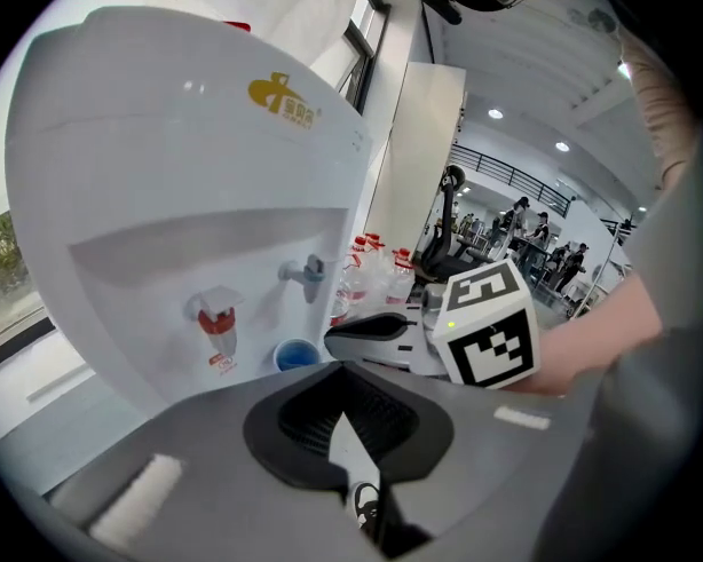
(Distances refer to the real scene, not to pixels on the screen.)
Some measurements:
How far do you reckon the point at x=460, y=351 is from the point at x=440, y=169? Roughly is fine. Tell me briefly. Straight line: 122 centimeters.
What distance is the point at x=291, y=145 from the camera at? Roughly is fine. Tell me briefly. Looks like 10 centimeters.
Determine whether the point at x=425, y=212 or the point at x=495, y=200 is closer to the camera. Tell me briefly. Going with the point at x=425, y=212.
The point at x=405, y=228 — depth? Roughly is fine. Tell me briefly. Roughly 115 centimeters from the viewpoint.
